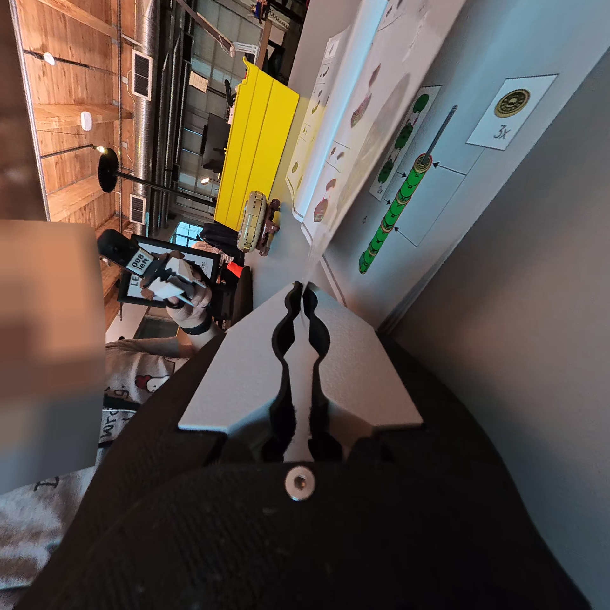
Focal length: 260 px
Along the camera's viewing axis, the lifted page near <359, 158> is 0.17 m out.
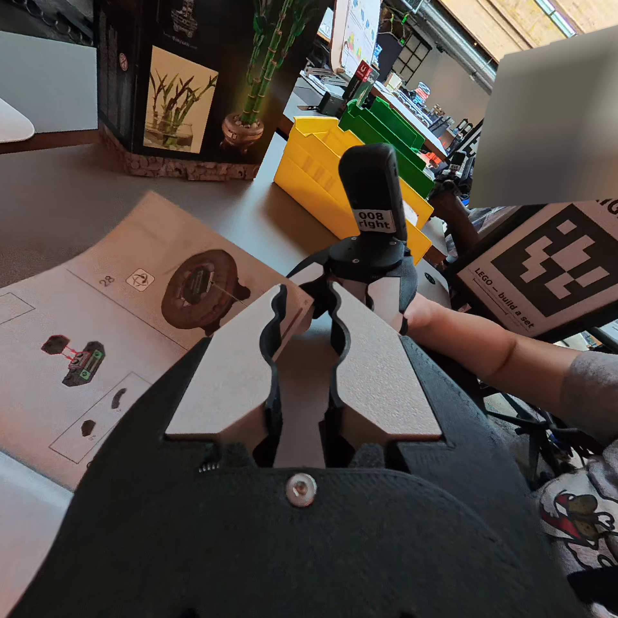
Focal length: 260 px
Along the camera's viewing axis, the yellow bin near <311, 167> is 0.41 m out.
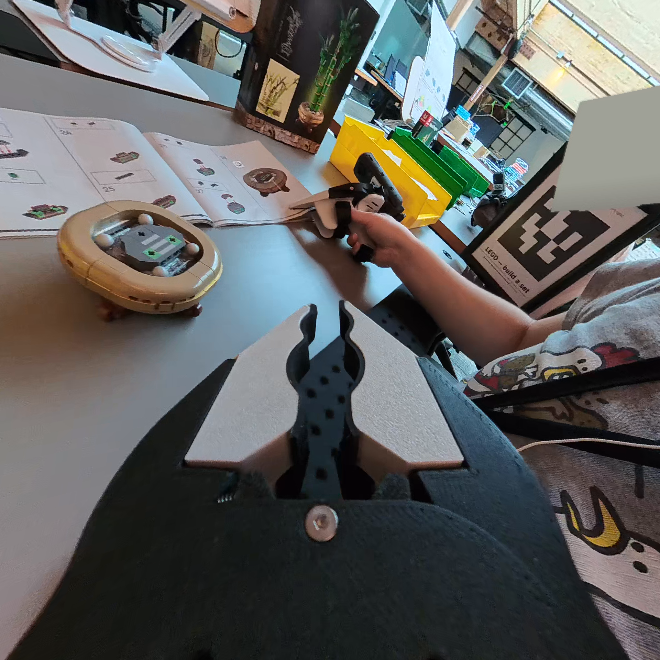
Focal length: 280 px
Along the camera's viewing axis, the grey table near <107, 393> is 0.18 m out.
